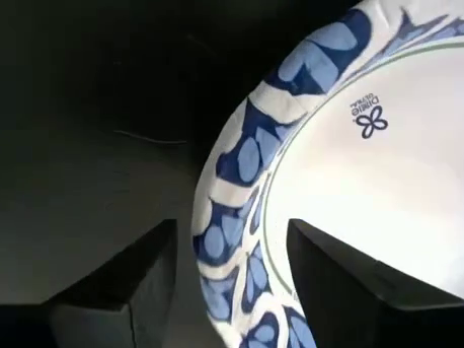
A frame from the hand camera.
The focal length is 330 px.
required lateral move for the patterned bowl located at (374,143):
right
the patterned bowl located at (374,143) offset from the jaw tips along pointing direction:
2.1 centimeters
